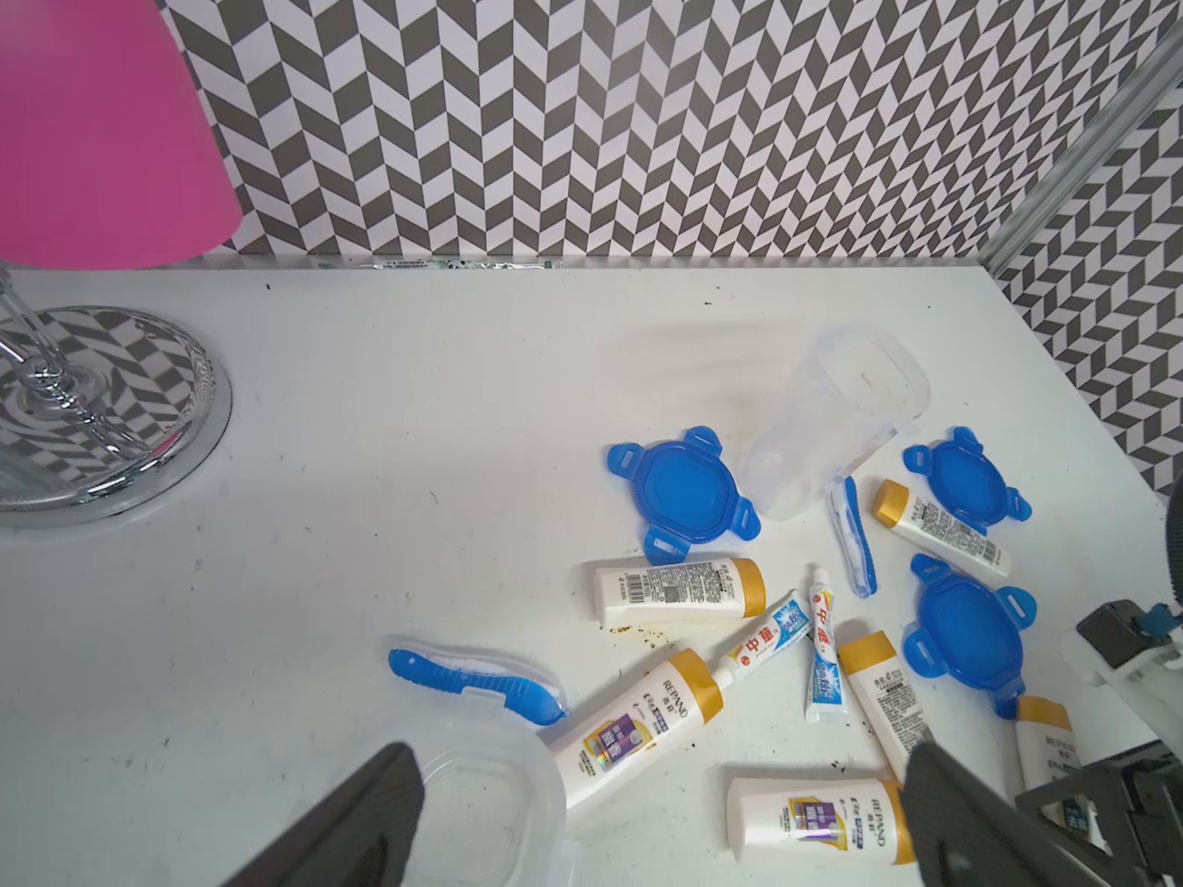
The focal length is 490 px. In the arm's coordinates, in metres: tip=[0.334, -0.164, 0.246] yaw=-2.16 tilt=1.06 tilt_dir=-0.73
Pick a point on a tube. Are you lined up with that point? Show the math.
Tube: pixel (705, 589)
Where the gripper would land if lowered vertically: (542, 798)
Gap right in the image: about 0.099 m
Gap up in the image: about 0.116 m
Image right, in the arm's axes = (cos(yaw), sin(yaw)) = (cos(-2.16), sin(-2.16)) = (-0.556, -0.831)
Image up, in the arm's axes = (-sin(yaw), cos(yaw)) = (0.831, -0.556)
Move = gap right * image right + gap up * image up = 0.099 * (-0.556, -0.831) + 0.116 * (0.831, -0.556) = (0.041, -0.147) m
Goal = tip + move = (0.334, -0.164) + (0.041, -0.147) = (0.375, -0.311) m
Length of the move = sqrt(0.041^2 + (-0.147)^2) = 0.153 m
Lined up (within 0.02 m)? 0.153 >= 0.02, so no
